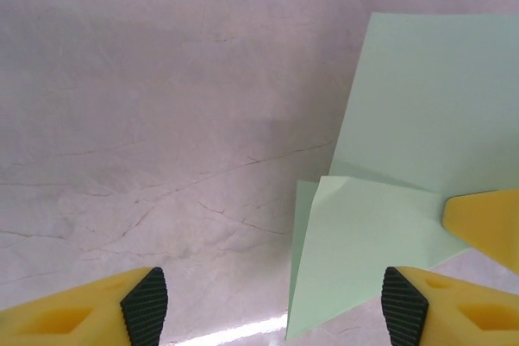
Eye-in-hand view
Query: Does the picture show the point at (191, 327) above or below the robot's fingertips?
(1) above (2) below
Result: 2
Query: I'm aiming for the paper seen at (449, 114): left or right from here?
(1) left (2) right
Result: 2
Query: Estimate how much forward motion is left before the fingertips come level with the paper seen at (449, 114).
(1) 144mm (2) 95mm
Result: 2
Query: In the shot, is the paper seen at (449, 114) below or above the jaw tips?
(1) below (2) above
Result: 2
